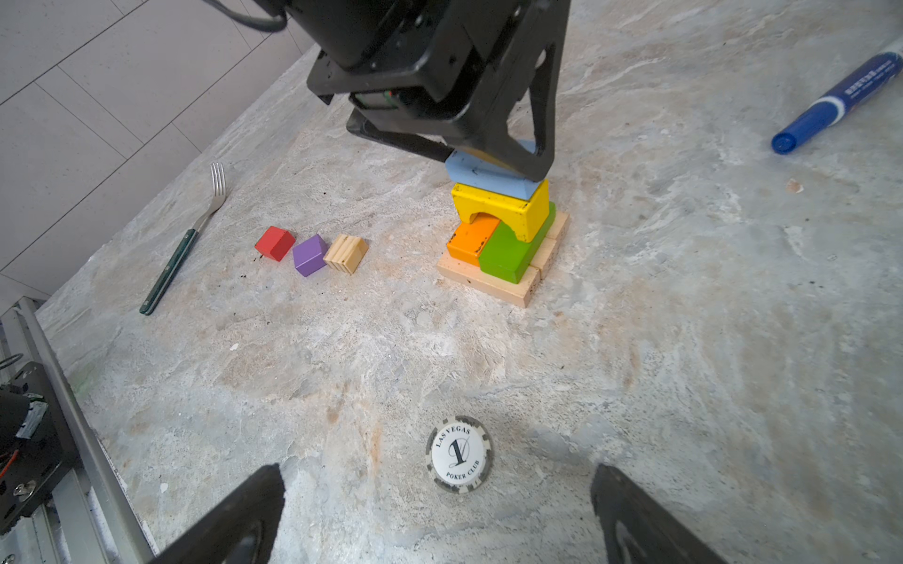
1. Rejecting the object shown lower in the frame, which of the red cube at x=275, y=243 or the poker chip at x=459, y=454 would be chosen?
the red cube
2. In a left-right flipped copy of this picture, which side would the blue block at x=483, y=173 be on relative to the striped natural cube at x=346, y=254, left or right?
left
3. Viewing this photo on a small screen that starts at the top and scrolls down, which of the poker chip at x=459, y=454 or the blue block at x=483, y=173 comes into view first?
the blue block
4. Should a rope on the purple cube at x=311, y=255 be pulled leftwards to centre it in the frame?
no
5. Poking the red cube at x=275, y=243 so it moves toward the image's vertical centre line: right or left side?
left
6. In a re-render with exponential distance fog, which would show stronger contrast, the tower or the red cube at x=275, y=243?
the tower
